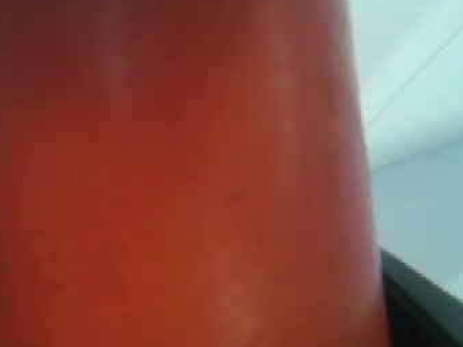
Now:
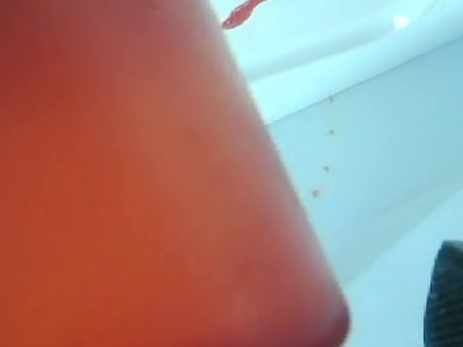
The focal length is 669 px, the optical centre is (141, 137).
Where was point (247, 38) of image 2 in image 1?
hidden
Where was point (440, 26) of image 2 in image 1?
[393, 138]
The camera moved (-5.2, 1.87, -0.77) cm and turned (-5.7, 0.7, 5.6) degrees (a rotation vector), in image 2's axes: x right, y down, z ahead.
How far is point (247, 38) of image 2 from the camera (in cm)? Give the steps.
Same point in image 1: hidden, so can't triangulate
Depth by eye: about 42.2 cm
